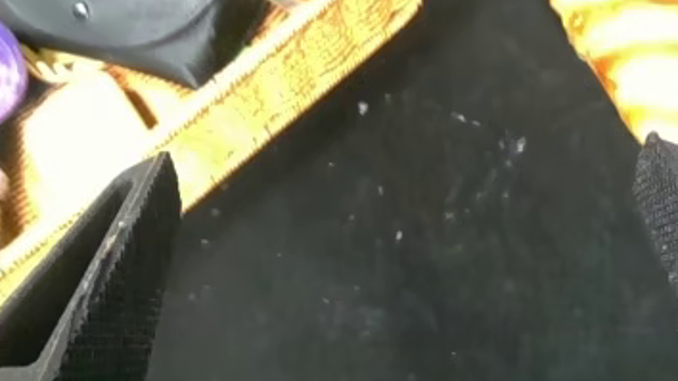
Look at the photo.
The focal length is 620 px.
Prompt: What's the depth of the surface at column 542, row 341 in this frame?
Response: About 0.287 metres.

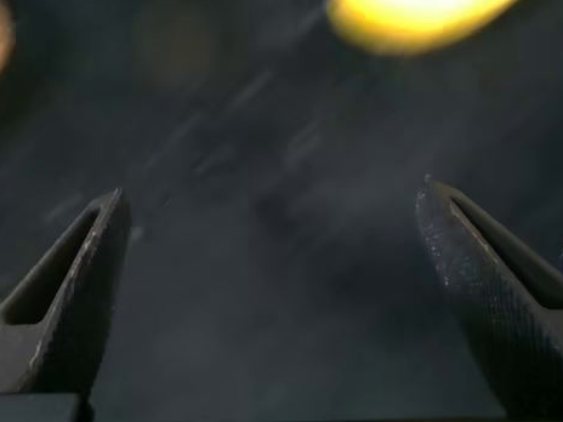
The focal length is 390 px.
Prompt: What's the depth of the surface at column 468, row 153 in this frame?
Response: About 0.196 metres.

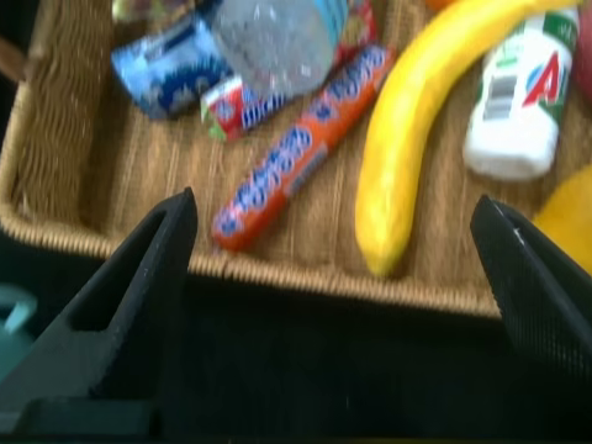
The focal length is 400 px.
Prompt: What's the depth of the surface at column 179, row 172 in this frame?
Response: About 0.286 metres.

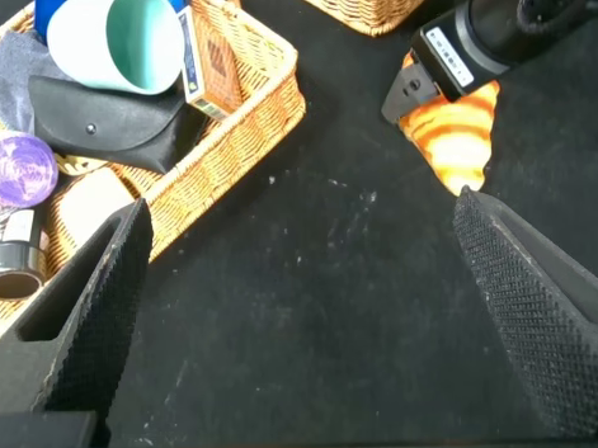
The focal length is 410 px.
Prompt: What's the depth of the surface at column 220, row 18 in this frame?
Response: About 0.383 metres.

